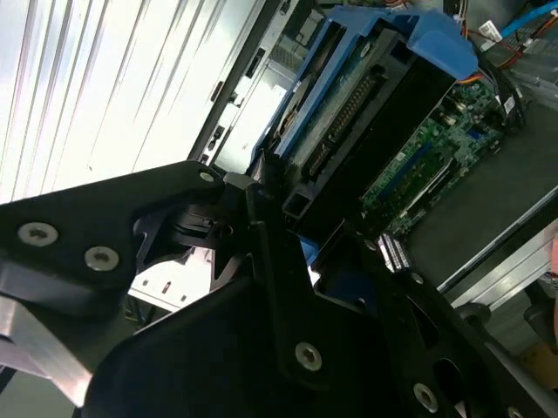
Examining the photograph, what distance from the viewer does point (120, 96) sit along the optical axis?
48.1 cm

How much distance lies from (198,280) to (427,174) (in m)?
0.45

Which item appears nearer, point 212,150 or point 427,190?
point 212,150

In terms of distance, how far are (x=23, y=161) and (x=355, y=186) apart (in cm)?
60.0

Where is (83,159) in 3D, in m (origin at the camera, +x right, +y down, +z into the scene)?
(-0.302, -0.074, 0.534)

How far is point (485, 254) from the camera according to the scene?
15.40 inches

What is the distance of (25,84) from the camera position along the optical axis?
476 millimetres

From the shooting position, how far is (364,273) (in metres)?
0.10

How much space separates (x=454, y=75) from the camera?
0.10 metres

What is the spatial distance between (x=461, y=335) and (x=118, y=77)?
0.51 meters

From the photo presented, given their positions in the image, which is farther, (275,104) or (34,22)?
(34,22)

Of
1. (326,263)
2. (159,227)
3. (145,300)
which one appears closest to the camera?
(159,227)

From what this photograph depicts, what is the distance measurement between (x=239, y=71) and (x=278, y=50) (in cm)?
4.0

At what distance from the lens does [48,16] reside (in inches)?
16.94

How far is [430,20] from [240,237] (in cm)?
8.5

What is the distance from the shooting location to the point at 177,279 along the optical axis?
662 mm

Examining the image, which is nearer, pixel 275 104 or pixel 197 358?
pixel 197 358

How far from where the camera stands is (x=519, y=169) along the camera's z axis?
0.41m

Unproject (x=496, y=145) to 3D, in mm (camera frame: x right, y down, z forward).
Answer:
(299, -84, 468)

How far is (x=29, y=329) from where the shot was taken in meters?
0.06

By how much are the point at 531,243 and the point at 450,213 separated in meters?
0.23

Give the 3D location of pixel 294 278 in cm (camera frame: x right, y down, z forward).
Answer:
(0.4, 1.7, 8.2)

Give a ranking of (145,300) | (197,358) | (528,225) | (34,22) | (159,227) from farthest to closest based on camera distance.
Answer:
1. (145,300)
2. (34,22)
3. (528,225)
4. (159,227)
5. (197,358)
